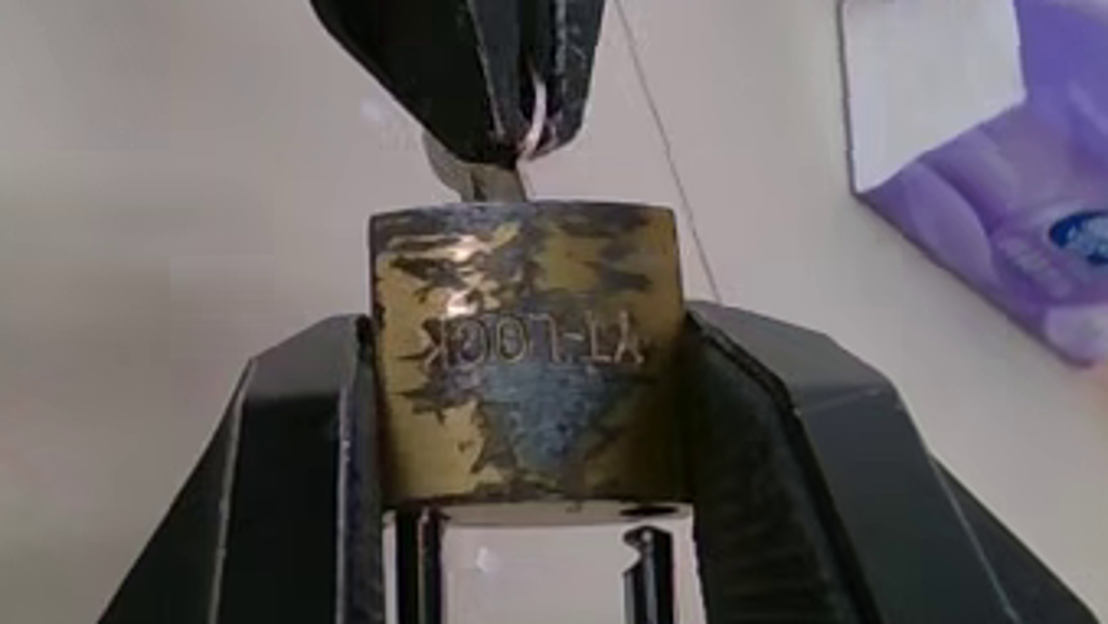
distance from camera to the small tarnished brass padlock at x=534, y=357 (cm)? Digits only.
9.3
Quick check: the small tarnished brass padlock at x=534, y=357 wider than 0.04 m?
No.
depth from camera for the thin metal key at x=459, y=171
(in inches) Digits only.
4.1
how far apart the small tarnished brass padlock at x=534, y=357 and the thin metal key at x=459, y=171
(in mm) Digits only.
18
